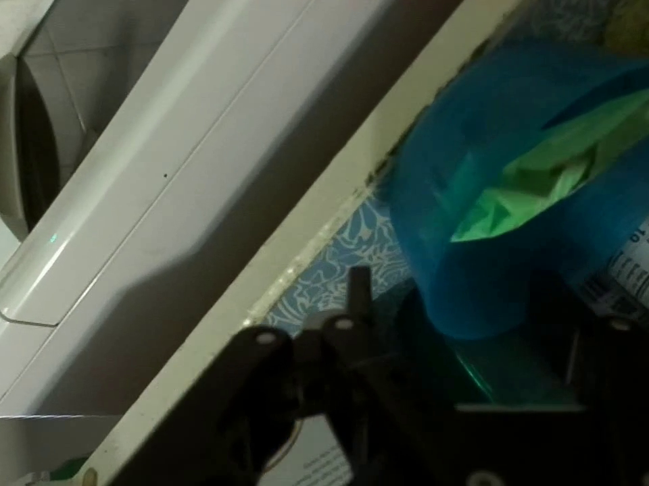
Tell me the distance from the viewpoint to the spot at (181, 190).
Answer:
about 0.266 m
At what distance from the camera does the bowl located at (485, 128) appear?
Answer:
about 0.143 m
Looking at this photo, what's the depth of the spot at (94, 165)?
Answer:
about 0.251 m
Next, the distance between the spot at (165, 251) and the bowl located at (485, 128).
Answer:
about 0.204 m
